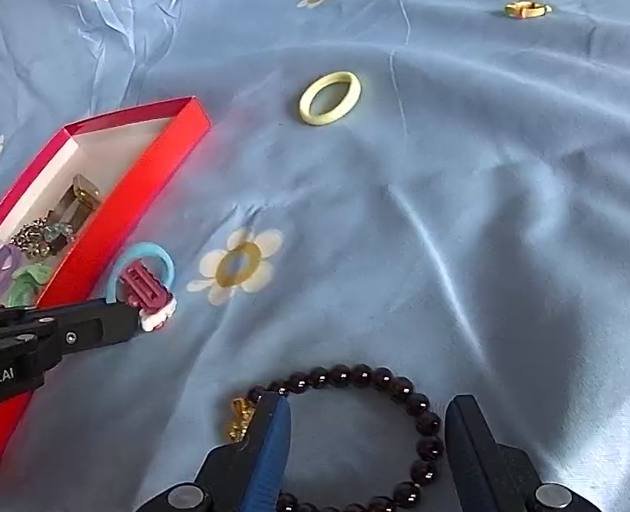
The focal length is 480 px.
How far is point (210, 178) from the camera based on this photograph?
11.33 inches

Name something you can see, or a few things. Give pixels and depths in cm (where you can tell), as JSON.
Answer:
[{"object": "dark bead bracelet", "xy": [415, 434]}, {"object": "red box", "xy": [135, 208], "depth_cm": 29.5}]

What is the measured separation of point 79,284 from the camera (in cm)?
26.3

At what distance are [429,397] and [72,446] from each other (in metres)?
0.156

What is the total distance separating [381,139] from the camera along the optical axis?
0.777 feet

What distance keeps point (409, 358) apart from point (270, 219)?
0.370 feet

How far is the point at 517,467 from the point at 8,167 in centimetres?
71.2

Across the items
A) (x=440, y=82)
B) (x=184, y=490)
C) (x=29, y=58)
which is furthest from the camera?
(x=29, y=58)

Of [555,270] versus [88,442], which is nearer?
[555,270]

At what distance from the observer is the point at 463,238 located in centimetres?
17.3

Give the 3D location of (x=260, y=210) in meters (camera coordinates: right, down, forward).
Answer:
(-0.028, -0.024, 0.245)

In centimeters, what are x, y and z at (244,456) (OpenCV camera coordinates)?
(-1.5, 4.1, 9.2)

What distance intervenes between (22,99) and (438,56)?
2.210ft

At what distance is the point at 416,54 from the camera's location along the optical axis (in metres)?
0.251

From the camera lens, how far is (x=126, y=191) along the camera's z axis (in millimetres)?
289

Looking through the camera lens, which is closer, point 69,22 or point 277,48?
point 277,48

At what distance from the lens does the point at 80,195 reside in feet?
1.065

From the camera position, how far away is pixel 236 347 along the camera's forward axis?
187mm
